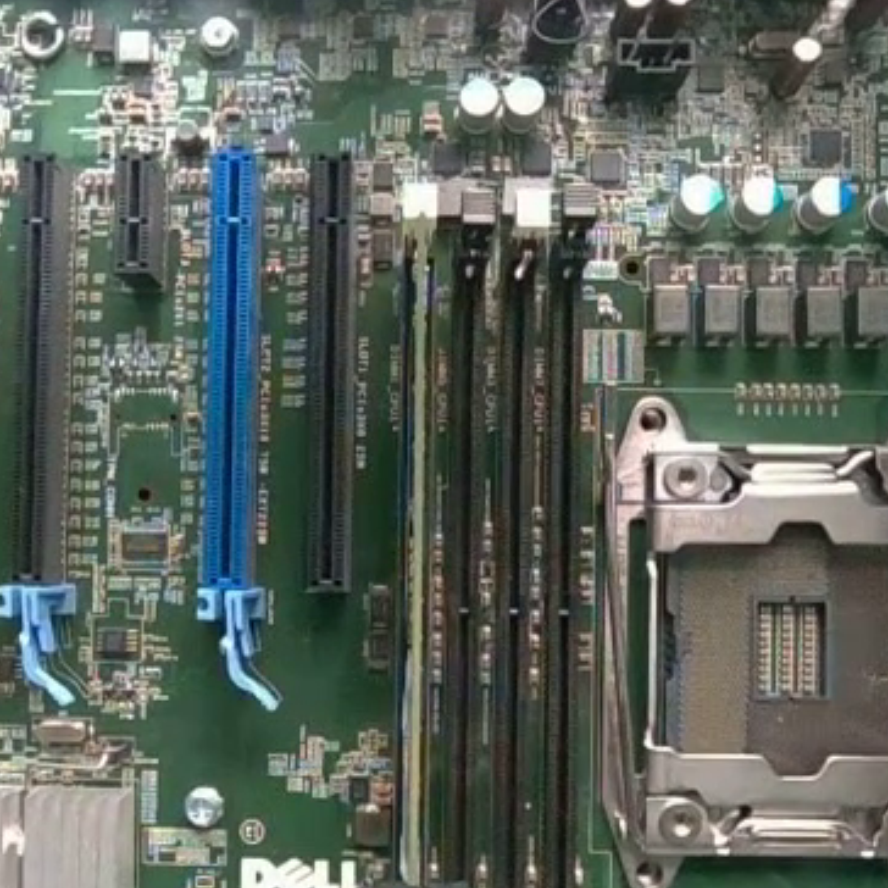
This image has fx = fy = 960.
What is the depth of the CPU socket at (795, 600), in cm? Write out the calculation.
Actual size ≈ 8.5 cm
Edges: (791, 857), (798, 445)
Size in pixels = √((798 - 791)² + (857 - 445)²) = 412 px
Depth = focal length · actual size / size in pixels = 960 · 8.5 / 412 = 19.8 cm
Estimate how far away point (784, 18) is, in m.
0.206
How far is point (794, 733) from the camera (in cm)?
19.9
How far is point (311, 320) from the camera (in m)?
0.204
